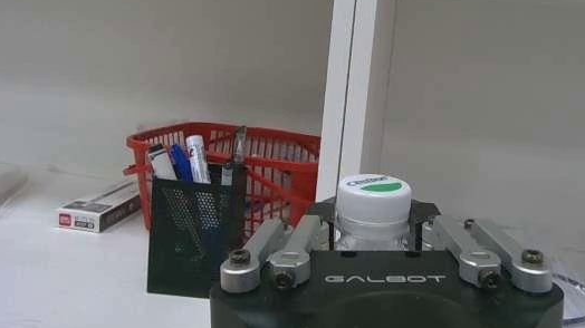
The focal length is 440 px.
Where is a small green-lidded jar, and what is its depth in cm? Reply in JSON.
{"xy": [373, 205], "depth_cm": 18.1}
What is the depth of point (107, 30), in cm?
67.8
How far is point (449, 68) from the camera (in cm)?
60.0
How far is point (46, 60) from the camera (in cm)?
70.2
